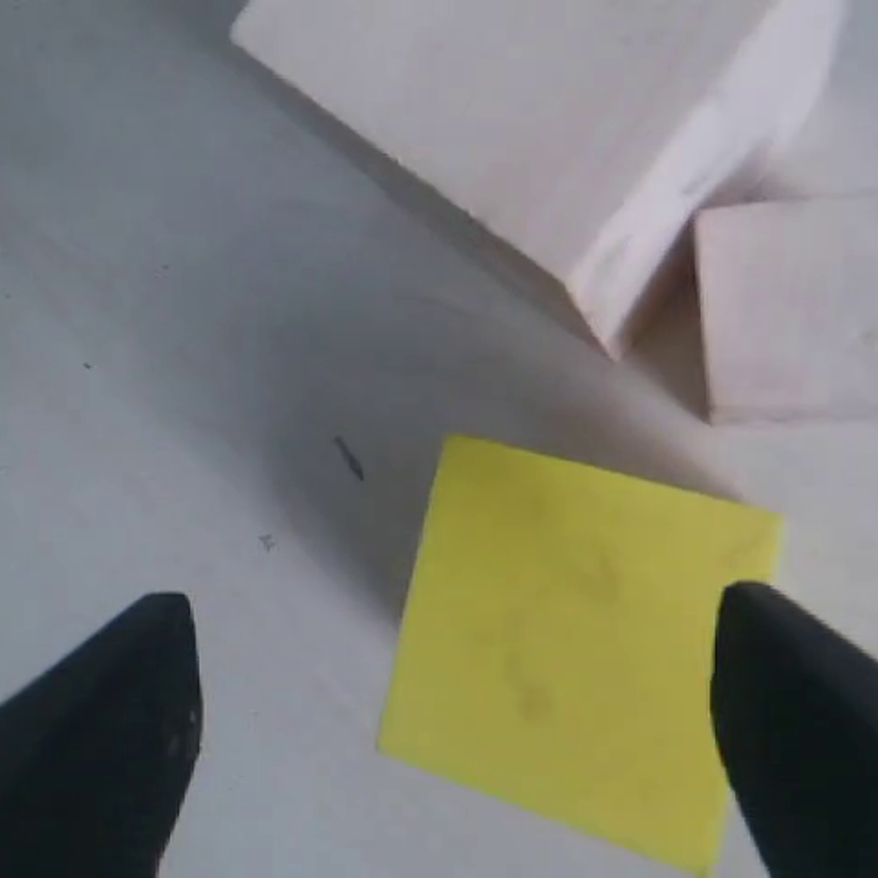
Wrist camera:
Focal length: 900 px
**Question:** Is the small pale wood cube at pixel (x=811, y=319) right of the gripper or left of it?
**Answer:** Right

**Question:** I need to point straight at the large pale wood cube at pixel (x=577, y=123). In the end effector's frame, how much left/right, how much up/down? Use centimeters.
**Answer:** Right by 2.0 cm, up by 6.5 cm

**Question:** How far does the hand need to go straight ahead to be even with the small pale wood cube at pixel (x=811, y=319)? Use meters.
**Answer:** About 0.064 m

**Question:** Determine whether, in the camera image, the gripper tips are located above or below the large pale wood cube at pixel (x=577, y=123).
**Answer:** Below

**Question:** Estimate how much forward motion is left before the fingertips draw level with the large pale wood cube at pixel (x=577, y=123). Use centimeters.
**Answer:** About 5.2 cm

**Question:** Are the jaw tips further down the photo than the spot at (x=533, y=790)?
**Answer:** No

